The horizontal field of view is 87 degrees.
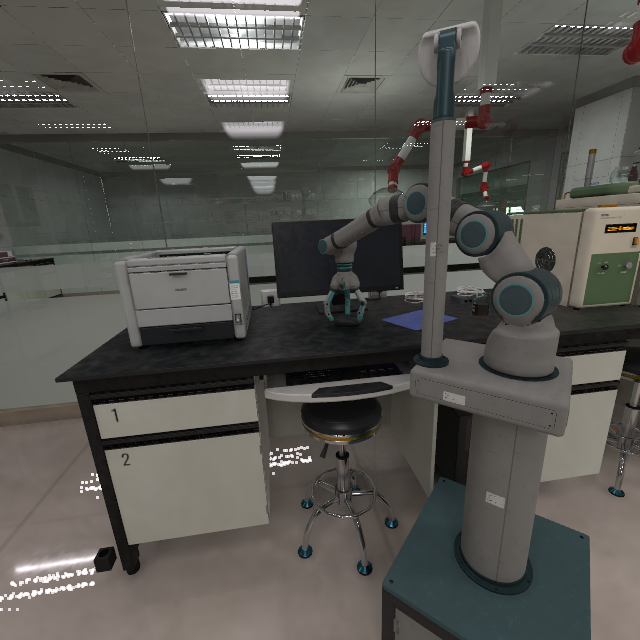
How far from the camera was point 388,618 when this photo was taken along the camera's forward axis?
955 millimetres

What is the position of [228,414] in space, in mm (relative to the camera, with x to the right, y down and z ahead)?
(-314, 324, 1156)

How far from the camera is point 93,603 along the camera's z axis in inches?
47.31

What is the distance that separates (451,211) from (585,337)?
0.877 meters

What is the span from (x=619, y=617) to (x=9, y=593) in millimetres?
2125

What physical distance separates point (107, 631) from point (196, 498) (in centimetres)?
47.1

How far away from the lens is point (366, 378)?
121.7cm

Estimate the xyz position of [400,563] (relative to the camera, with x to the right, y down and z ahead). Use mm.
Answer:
(236, 714, 988)

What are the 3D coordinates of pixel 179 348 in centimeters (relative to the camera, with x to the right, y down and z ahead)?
(-51.3, 10.4, 123.1)

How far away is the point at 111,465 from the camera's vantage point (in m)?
1.145

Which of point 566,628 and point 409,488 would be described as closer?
point 566,628

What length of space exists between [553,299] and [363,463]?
1.404 meters

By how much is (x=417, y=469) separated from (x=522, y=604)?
2.055 feet

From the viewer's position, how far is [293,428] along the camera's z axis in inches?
72.05

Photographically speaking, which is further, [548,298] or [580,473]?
[580,473]

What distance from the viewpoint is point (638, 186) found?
1.480 metres

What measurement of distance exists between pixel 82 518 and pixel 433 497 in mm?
1574

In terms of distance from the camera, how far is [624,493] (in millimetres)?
1555

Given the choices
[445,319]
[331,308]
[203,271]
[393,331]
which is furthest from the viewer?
[331,308]

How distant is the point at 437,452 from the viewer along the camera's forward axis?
4.999ft

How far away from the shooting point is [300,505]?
1.581m

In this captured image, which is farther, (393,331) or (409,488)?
(409,488)

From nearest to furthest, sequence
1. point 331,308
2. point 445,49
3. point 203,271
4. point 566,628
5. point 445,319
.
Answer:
1. point 445,49
2. point 566,628
3. point 203,271
4. point 445,319
5. point 331,308
